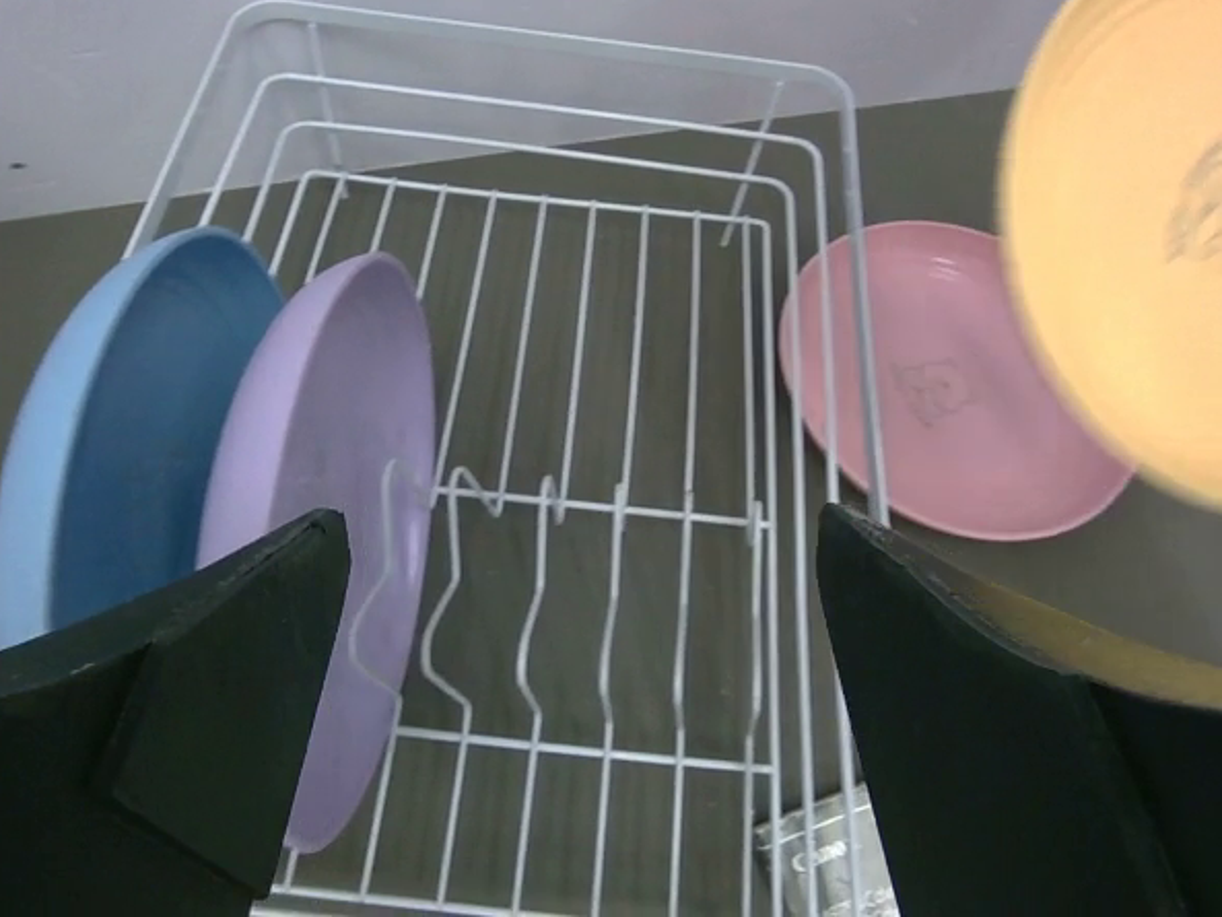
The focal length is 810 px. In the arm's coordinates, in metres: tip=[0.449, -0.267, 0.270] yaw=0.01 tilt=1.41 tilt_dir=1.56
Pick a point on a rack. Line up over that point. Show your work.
Rack: pixel (524, 42)
Spot straight below the gripper: (528, 739)
Error right in the picture ≈ -0.017 m
Error up in the picture ≈ 0.342 m
Picture right, in the arm's axes = (cos(yaw), sin(yaw)) = (cos(0.01), sin(0.01)) = (1.000, 0.010)
Picture up, in the arm's axes = (-sin(yaw), cos(yaw)) = (-0.010, 1.000)
Move = error right × picture right + error up × picture up = -0.017 × (1.000, 0.010) + 0.342 × (-0.010, 1.000) = (-0.020, 0.342) m
New position = tip + move = (0.449, -0.267) + (-0.020, 0.342) = (0.429, 0.075) m
Distance to move = √((-0.020)² + 0.342²) = 0.343 m
Lined up already (within 0.02 m)? 0.343 ≥ 0.02, so no
